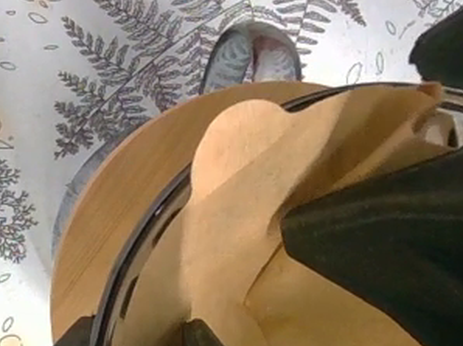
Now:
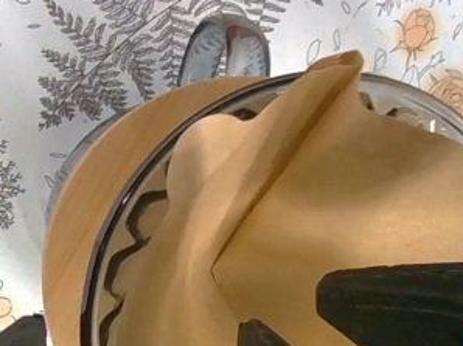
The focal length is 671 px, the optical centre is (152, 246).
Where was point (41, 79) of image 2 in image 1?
[57, 105]
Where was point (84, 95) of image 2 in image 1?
[104, 122]
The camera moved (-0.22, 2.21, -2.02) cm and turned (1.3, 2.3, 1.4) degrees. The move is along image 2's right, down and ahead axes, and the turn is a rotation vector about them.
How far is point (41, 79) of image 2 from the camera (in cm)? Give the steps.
Same point in image 1: (57, 105)
Lens distortion: small
Without the rotation = (57, 105) rotated by (-1.3, -2.3, -1.4) degrees = (27, 123)
Parallax in y = 123 - 79 = 44 px
Pixels from centre = 123 - 246 = -123 px
Depth = (focal length * move down - pixels from centre * move ahead) / parallax = (671 * 2.21 - (-123) * (-2.02)) / 44 = (1482.91 - 248.46) / 44 = 1234.45 / 44 = 28.1 cm
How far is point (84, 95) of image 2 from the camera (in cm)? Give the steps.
Same point in image 1: (104, 122)
Lens distortion: small
Without the rotation = (104, 122) rotated by (-1.3, -2.3, -1.4) degrees = (74, 139)
Parallax in y = 139 - 95 = 44 px
Pixels from centre = 139 - 246 = -107 px
Depth = (focal length * move down - pixels from centre * move ahead) / parallax = (671 * 2.21 - (-107) * (-2.02)) / 44 = (1482.91 - 216.14) / 44 = 1266.77 / 44 = 28.8 cm
